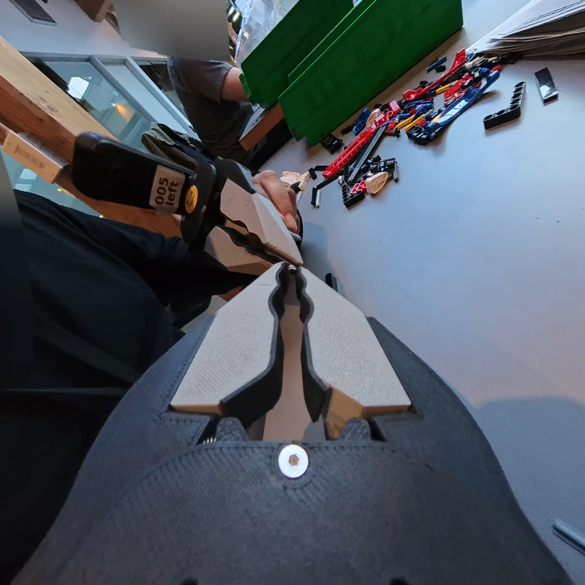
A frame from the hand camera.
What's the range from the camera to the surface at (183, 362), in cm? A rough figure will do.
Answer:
Approximately 8 centimeters.
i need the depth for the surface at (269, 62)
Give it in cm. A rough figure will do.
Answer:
Roughly 56 centimeters from the viewpoint.
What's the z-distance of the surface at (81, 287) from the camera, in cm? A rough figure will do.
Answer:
Looks like 27 centimeters.
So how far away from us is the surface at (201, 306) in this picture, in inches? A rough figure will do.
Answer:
Roughly 17 inches.
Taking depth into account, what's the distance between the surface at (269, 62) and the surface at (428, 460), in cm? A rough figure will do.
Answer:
About 76 centimeters apart.
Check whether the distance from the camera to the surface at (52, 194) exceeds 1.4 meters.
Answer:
yes
